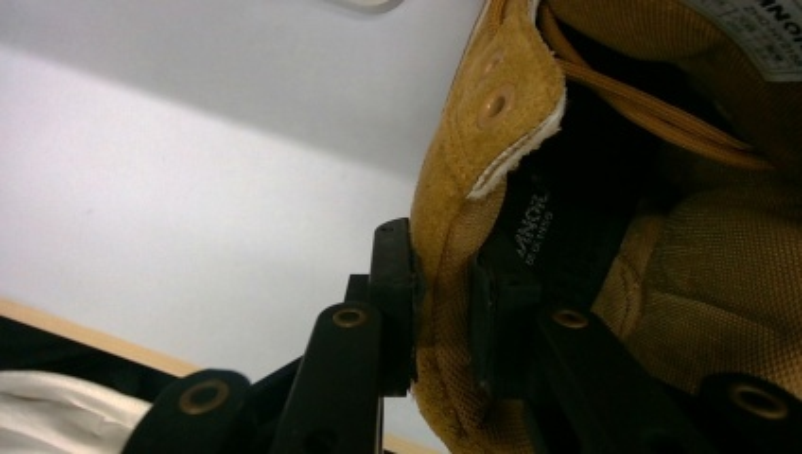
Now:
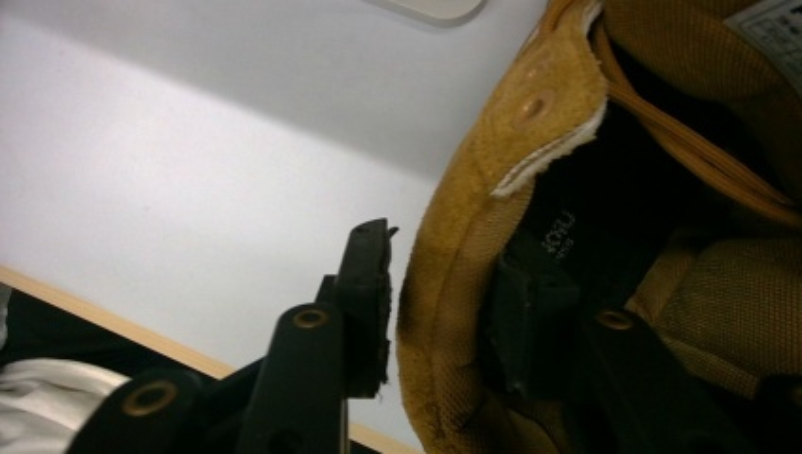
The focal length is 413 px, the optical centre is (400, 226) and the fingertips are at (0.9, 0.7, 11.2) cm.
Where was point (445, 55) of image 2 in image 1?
[378, 42]
